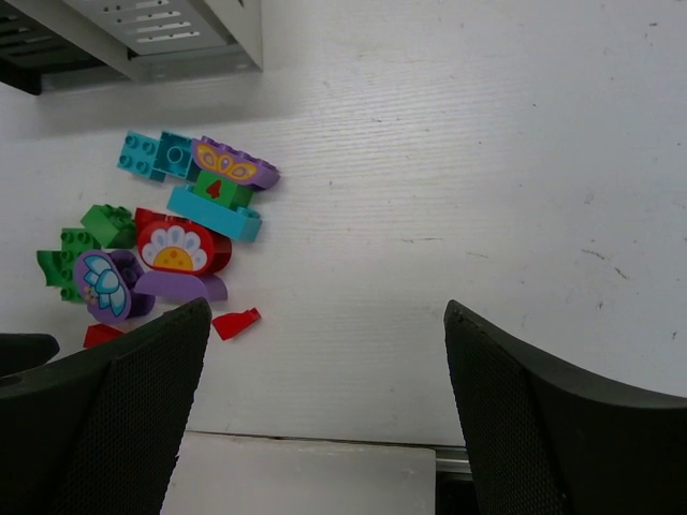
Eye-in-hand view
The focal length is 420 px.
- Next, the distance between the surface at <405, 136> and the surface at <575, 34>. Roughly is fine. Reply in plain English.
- Best guess: 137 millimeters.
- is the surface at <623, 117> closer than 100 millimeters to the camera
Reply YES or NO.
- NO
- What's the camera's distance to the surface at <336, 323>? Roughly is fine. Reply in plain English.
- The camera is 329 millimeters from the surface at <336, 323>.
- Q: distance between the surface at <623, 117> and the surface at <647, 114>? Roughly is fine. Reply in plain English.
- Estimated: 16 millimeters.
